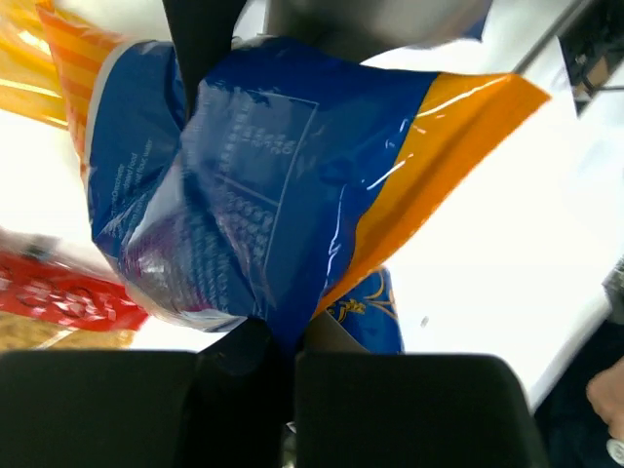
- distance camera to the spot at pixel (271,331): 9 cm
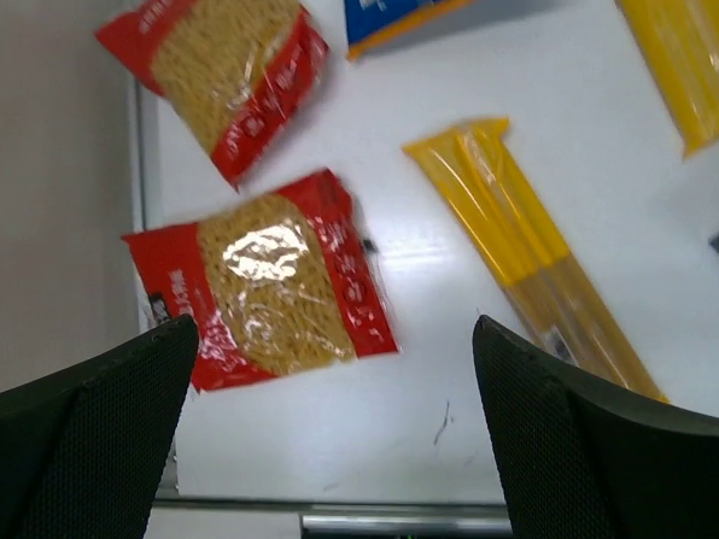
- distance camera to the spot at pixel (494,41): 43 cm
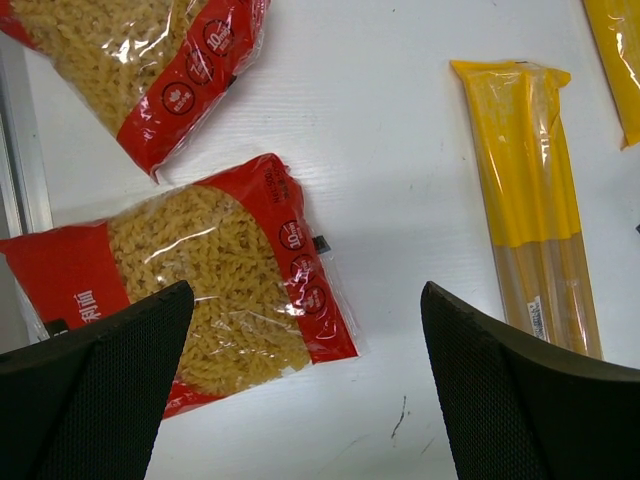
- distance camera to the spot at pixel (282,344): 31 cm
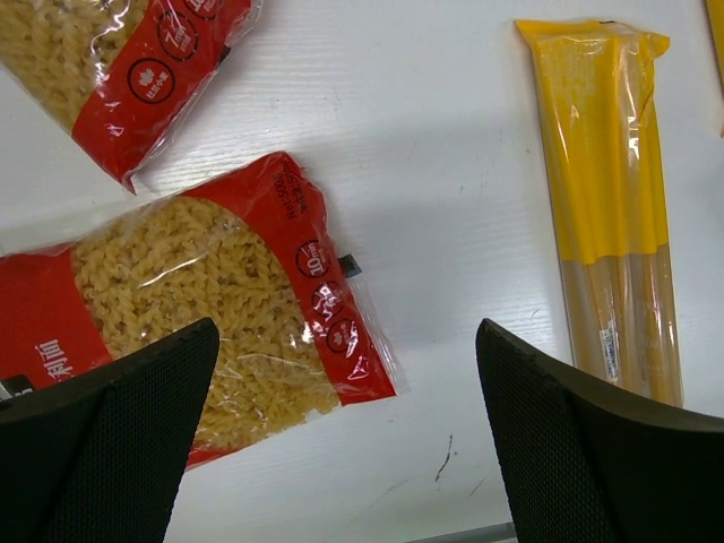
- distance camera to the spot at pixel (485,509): 35 cm
